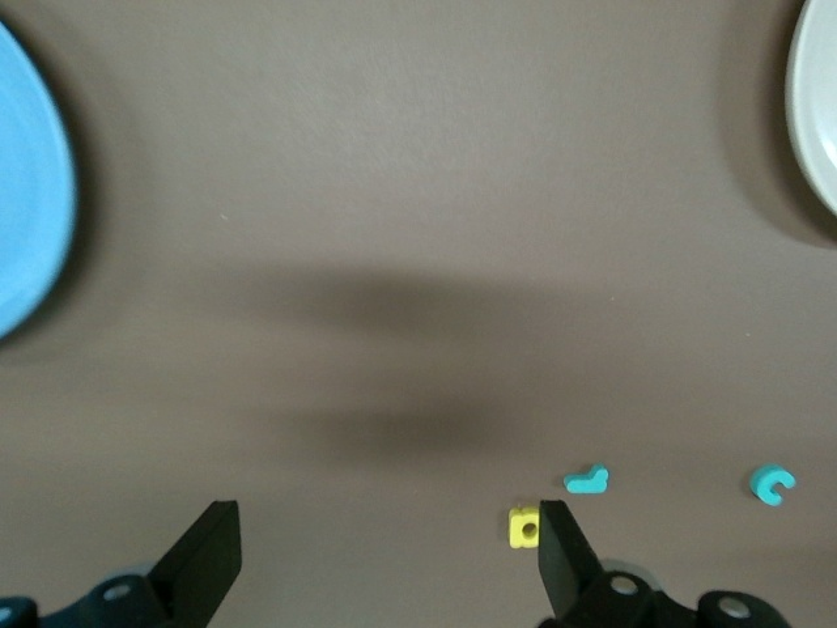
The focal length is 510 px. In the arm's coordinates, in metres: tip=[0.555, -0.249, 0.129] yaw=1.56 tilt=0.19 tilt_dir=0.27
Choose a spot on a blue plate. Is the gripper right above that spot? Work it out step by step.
Blue plate: at (35, 162)
Going straight down, the gripper lands at: (391, 365)
Error right in the image ≈ -0.173 m
Error up in the image ≈ 0.117 m
Image right, in the arm's axes = (cos(yaw), sin(yaw)) = (cos(1.56), sin(1.56)) = (0.011, 1.000)
Image up, in the arm's axes = (-sin(yaw), cos(yaw)) = (-1.000, 0.011)
Move = error right * image right + error up * image up = -0.173 * (0.011, 1.000) + 0.117 * (-1.000, 0.011) = (-0.119, -0.172) m
Goal = tip + move = (0.555, -0.249) + (-0.119, -0.172) = (0.436, -0.421) m
Length of the move = sqrt((-0.119)^2 + (-0.172)^2) = 0.209 m
Lined up (within 0.02 m)? 0.209 >= 0.02, so no
